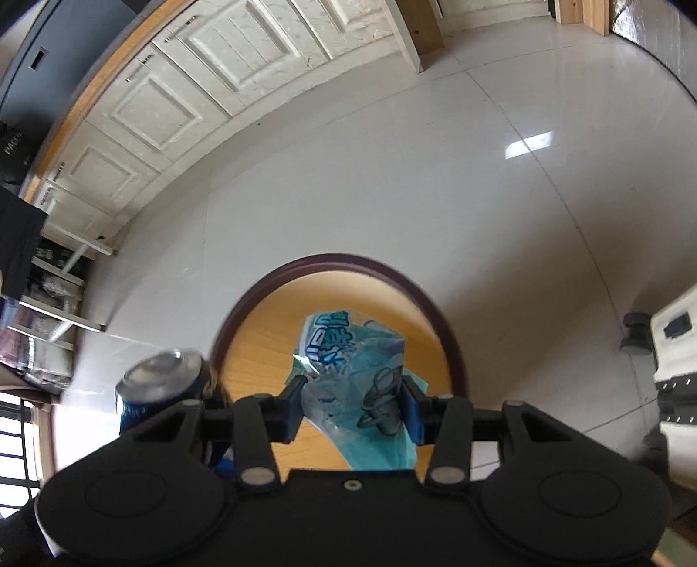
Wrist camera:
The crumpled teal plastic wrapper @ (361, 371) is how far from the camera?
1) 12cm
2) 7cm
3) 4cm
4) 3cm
1
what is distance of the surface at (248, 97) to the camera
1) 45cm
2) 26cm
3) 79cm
3
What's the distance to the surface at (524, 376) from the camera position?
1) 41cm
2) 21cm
1
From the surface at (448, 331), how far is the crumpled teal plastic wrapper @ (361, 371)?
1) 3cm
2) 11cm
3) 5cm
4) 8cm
2
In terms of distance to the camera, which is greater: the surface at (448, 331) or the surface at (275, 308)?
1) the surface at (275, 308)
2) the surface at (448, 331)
1
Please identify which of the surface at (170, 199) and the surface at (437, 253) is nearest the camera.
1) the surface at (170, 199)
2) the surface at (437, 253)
2
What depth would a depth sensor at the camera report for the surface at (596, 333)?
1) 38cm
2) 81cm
1
